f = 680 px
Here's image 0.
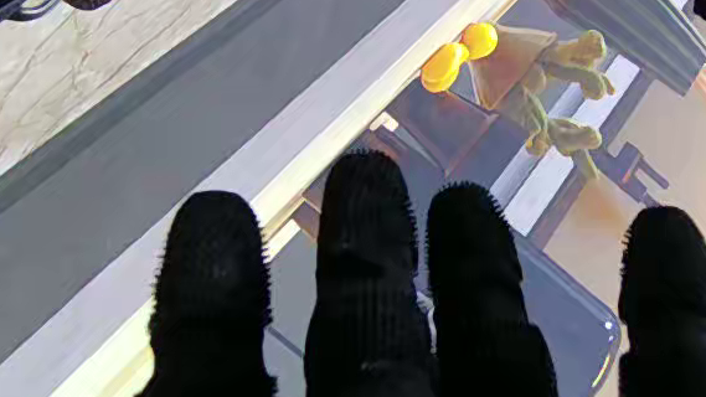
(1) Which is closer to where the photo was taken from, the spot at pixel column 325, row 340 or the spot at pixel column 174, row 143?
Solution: spot at pixel column 325, row 340
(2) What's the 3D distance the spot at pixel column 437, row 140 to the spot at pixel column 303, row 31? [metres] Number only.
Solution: 0.136
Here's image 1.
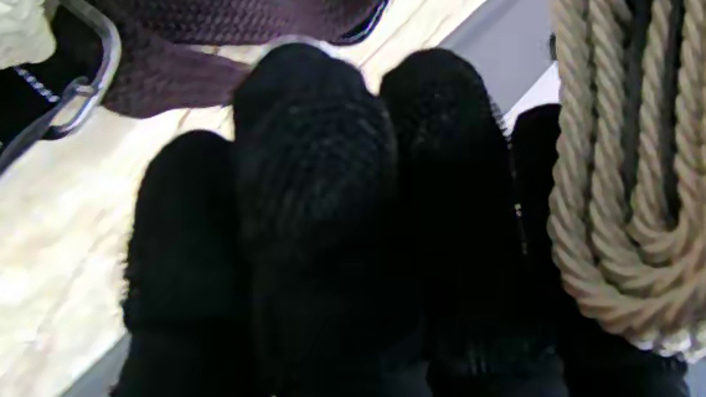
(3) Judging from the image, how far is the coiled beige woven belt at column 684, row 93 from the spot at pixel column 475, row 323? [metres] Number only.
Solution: 0.042
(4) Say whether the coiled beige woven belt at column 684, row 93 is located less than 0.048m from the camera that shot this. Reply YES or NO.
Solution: NO
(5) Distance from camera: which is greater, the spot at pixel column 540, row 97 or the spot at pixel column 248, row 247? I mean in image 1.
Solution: spot at pixel column 540, row 97
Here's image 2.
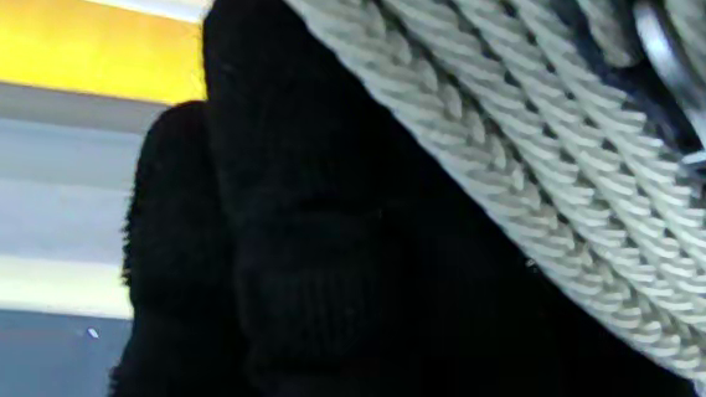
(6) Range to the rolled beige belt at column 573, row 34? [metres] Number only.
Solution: 0.080
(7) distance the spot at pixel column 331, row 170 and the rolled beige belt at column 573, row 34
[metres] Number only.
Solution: 0.036
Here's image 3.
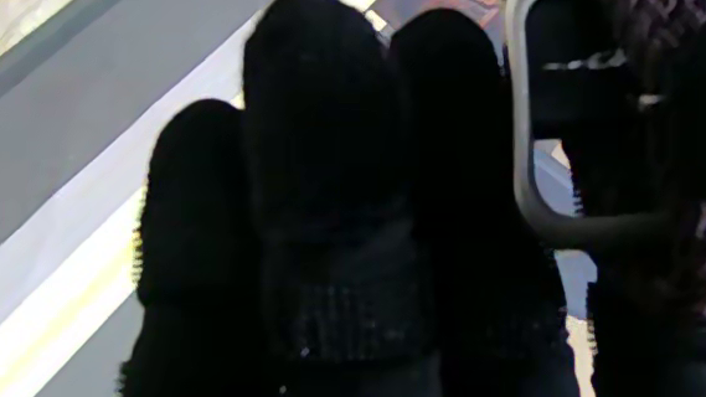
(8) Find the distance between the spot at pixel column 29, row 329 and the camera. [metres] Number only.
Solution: 0.403
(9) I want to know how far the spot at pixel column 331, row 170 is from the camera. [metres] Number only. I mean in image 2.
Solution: 0.091
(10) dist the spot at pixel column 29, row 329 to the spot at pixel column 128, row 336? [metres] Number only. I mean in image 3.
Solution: 0.048
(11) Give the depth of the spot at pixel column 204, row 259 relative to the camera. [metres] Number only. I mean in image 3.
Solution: 0.105
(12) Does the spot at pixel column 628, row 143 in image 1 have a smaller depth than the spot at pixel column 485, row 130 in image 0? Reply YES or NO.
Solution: YES
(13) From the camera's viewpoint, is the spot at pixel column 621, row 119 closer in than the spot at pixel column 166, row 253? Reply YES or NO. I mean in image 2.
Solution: YES
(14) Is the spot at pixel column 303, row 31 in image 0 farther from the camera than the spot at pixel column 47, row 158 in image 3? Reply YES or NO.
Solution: YES
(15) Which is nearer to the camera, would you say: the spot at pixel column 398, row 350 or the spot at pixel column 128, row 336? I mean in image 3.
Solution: spot at pixel column 398, row 350
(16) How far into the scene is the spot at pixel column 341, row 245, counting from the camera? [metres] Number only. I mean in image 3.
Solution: 0.091
